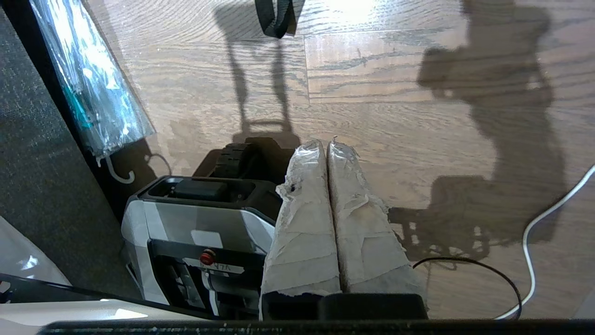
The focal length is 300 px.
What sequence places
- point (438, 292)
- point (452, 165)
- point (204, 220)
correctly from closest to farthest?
point (204, 220), point (452, 165), point (438, 292)

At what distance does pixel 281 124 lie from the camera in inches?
25.47

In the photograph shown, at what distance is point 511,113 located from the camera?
51.0 cm

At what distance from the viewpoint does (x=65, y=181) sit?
68.9 cm

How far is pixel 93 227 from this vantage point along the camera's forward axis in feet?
2.521

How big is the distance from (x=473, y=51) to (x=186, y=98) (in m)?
0.581

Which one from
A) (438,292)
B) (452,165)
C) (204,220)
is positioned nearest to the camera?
(204,220)

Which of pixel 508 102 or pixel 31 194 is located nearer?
pixel 508 102

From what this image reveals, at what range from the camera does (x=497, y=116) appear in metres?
0.519

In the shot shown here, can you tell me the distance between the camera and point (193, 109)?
2.270 feet

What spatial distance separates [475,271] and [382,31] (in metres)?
0.591

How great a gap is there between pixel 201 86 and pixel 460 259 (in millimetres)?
720

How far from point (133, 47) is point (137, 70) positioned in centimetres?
5.1

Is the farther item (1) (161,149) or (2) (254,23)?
(1) (161,149)

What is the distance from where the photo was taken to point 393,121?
1.892 feet

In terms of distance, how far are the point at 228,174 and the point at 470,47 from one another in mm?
479

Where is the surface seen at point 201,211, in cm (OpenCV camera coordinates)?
(-15.4, 6.7, 46.9)

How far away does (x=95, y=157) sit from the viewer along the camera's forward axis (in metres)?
0.735

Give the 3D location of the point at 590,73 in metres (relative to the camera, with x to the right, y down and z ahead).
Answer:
(0.447, -0.146, 0.449)

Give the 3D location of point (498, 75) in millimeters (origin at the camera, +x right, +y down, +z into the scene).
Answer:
(329, -156, 486)

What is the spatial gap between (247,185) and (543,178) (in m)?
0.548

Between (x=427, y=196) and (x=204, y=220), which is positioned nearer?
(x=204, y=220)

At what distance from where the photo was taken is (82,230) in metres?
0.740
